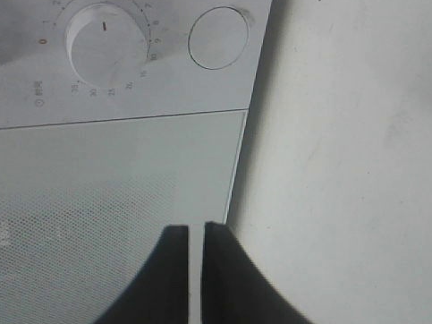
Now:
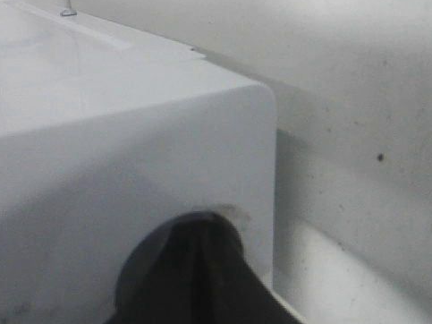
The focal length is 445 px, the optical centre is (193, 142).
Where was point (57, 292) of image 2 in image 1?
[169, 21]
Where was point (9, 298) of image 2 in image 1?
[152, 15]
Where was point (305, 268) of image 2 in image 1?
[277, 67]
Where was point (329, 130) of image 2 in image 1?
out of view
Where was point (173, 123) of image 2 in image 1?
out of view
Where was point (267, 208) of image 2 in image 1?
[264, 19]
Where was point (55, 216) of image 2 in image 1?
out of view
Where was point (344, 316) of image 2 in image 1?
[289, 87]
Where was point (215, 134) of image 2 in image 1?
out of view
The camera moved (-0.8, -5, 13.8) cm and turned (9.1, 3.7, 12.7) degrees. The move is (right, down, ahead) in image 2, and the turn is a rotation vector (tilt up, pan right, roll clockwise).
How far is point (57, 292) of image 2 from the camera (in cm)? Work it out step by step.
Same point in image 1: (169, 21)
Lens distortion: small
With the camera's turn undone = (169, 21) rotated by (-9.1, -3.7, -12.7) degrees = (123, 104)
Shift in y = 104 - 292 = -188 px
Pixels from centre = 104 - 142 = -38 px
Depth = (focal length * move down - pixels from centre * move ahead) / shift = (445 * (-5) - (-38) * 13.8) / (-188) = (-2225 - (-524.4)) / (-188) = -1700.6 / (-188) = 9.0 cm
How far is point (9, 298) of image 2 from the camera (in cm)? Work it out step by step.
Same point in image 1: (152, 15)
Lens distortion: small
With the camera's turn undone = (152, 15) rotated by (-9.1, -3.7, -12.7) degrees = (106, 102)
Shift in y = 102 - 298 = -196 px
Pixels from centre = 102 - 142 = -40 px
Depth = (focal length * move down - pixels from centre * move ahead) / shift = (445 * (-5) - (-40) * 13.8) / (-196) = (-2225 - (-552)) / (-196) = -1673 / (-196) = 8.5 cm
